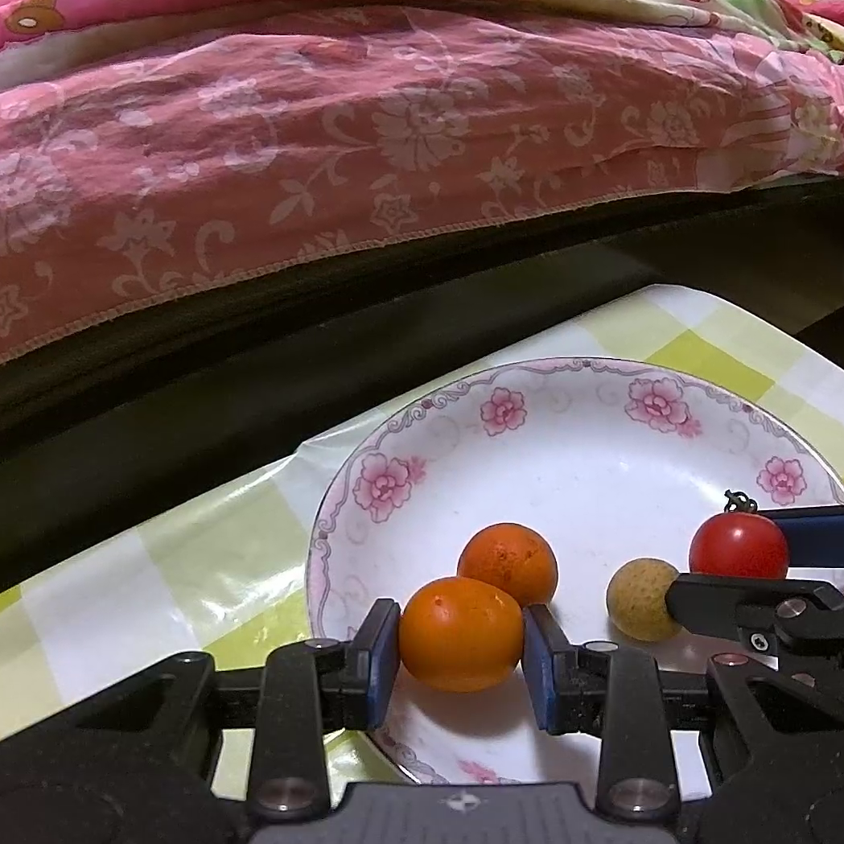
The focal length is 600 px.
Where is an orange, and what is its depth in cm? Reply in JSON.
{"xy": [459, 627], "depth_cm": 13.6}
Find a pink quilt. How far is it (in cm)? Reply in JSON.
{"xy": [30, 213], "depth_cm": 15.0}
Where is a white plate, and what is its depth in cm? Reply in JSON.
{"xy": [611, 457], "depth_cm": 22.6}
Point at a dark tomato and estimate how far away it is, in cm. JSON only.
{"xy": [731, 544], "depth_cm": 15.6}
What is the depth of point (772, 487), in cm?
19.9
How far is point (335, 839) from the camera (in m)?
0.052
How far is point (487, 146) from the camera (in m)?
0.236
